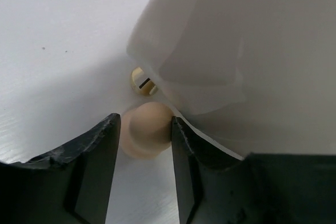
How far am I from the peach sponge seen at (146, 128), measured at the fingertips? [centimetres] roughly 0.5 cm
